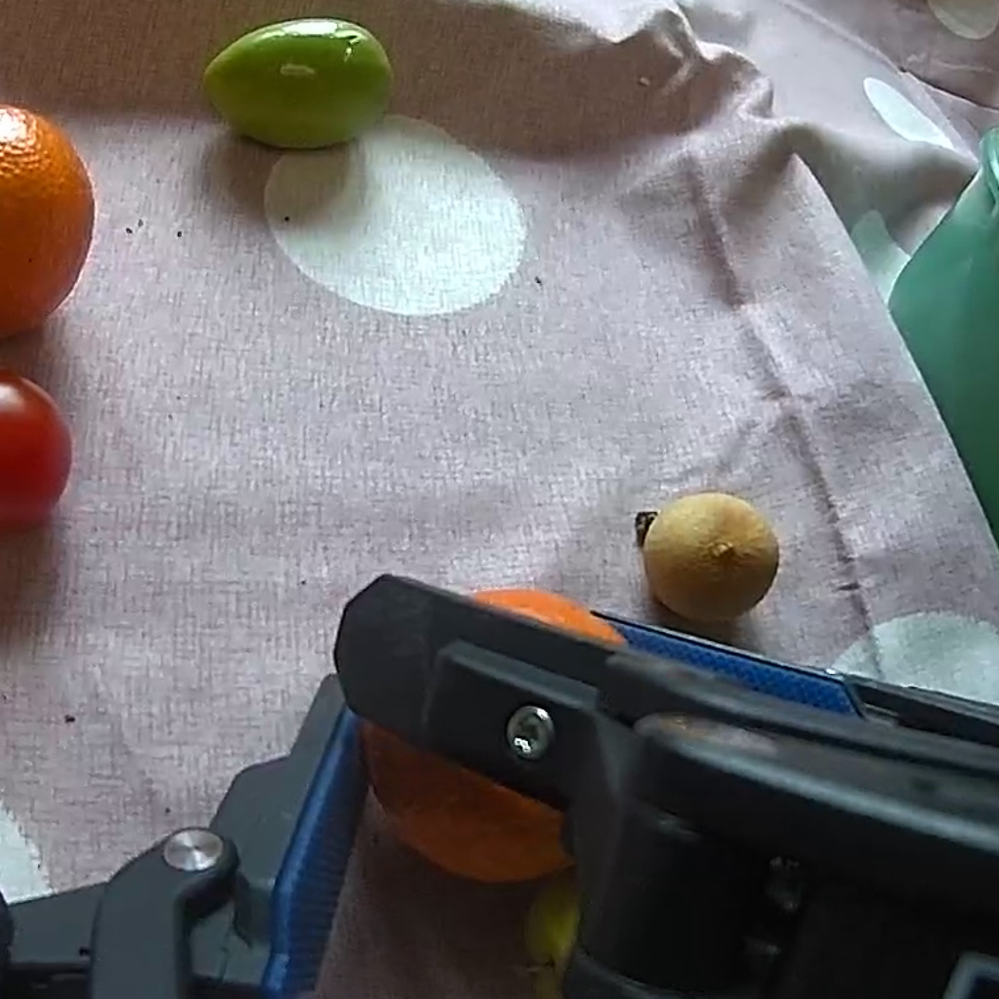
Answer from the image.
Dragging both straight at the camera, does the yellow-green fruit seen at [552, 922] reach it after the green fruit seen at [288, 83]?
no
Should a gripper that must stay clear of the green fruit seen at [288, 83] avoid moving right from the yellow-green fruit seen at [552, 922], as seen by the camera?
no
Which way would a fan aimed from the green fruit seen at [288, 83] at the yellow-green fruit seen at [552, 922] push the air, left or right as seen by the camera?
right
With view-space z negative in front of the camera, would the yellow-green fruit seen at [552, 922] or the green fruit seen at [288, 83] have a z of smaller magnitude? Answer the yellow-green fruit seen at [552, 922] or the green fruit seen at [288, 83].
the yellow-green fruit
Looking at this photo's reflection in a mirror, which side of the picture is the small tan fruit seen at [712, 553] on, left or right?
left
